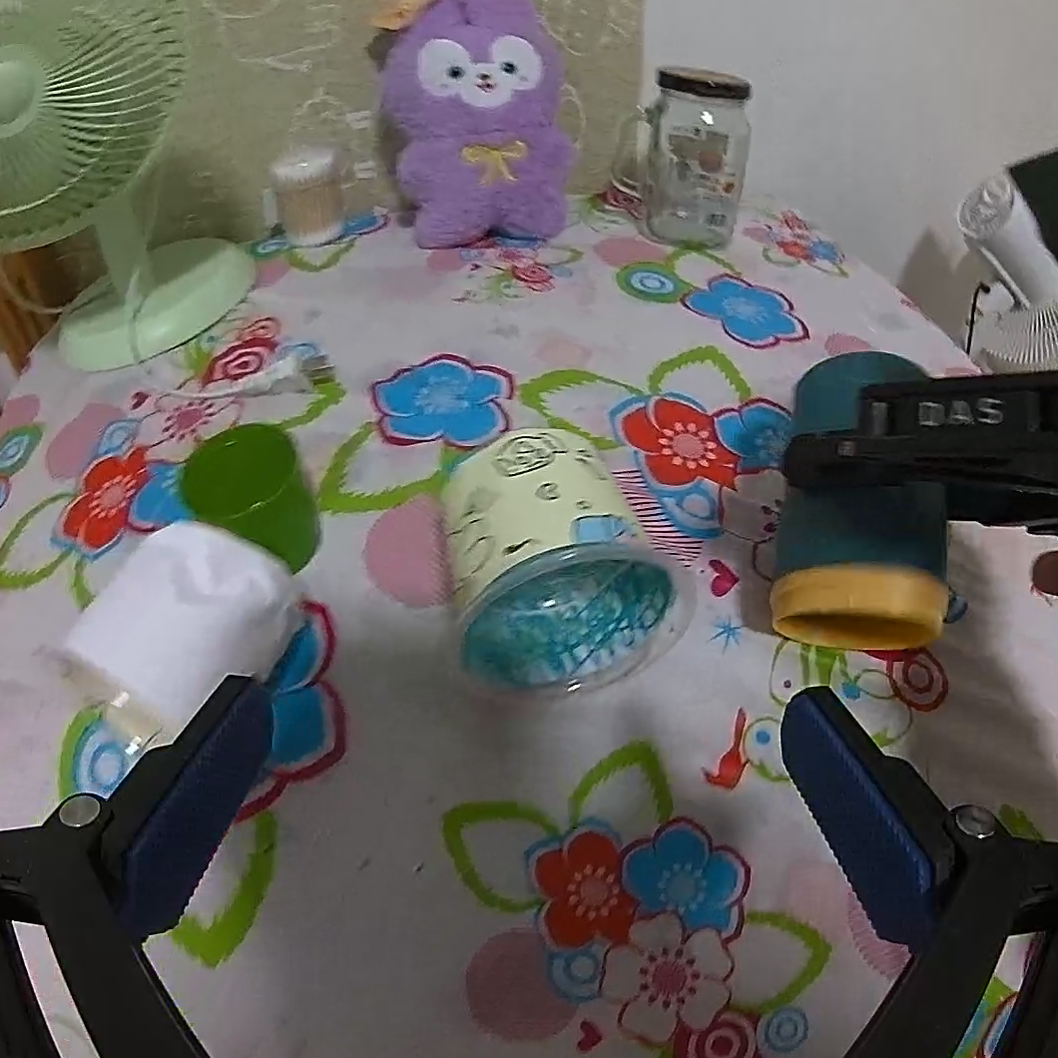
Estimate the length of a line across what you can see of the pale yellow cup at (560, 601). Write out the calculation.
Actual size: about 9.5 cm
Opposite edges: (460, 465), (618, 679)
Size in pixels = sqrt((618 - 460)^2 + (679 - 465)^2) = 266 px
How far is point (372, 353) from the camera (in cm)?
34.5
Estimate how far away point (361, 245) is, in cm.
45.2
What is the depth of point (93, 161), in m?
0.234
